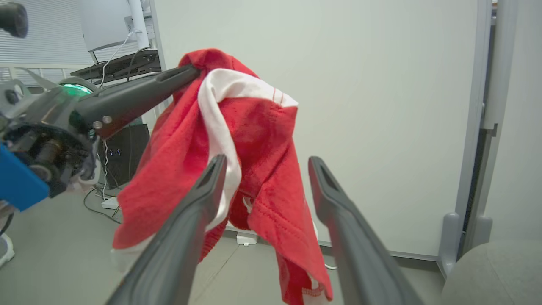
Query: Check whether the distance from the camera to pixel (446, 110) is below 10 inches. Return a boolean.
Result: False
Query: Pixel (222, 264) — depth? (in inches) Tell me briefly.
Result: Pixel (222, 264) sits about 31.8 inches away.
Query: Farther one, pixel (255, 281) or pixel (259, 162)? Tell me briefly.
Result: Looks like pixel (255, 281).
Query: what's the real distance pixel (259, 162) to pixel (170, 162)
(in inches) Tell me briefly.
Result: About 2.0 inches apart.
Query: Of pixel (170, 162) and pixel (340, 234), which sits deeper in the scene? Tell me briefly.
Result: Pixel (170, 162) is the more distant one.
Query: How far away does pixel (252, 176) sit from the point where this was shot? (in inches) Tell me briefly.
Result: It's about 5.0 inches away.
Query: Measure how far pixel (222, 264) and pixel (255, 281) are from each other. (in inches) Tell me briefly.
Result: It comes to 6.3 inches.
